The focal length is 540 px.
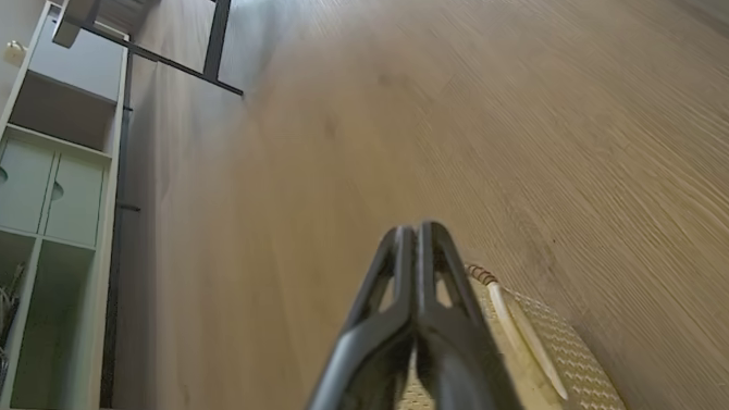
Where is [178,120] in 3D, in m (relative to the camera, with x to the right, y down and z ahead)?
(-0.673, -0.312, 2.010)

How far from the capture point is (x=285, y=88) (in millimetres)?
1295

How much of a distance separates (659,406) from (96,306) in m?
1.438

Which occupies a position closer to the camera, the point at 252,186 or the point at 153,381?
the point at 252,186

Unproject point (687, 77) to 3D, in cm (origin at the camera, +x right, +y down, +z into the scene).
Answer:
(31.0, -12.1, 48.6)

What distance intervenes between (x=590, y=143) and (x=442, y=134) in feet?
0.827

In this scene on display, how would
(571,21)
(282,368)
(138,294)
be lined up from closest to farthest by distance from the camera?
(571,21) → (282,368) → (138,294)

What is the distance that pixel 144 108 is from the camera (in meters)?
2.553

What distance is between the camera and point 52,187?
172.1 cm

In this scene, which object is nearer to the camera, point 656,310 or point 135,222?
point 656,310

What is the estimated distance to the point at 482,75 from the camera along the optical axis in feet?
2.386

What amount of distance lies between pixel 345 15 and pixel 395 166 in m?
0.450

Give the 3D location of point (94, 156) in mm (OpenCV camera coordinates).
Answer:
(-906, -168, 1882)

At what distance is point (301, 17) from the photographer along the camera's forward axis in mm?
1309

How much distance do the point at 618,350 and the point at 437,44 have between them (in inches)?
20.80

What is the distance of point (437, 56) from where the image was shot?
82.2 cm

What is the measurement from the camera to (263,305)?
1.107 meters

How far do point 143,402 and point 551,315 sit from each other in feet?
4.528

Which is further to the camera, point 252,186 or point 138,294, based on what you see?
point 138,294

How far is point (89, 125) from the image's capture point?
219.2 cm

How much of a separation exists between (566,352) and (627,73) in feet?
0.988

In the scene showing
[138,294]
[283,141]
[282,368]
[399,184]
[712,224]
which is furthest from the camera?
[138,294]

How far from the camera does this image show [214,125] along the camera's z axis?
165.2 centimetres
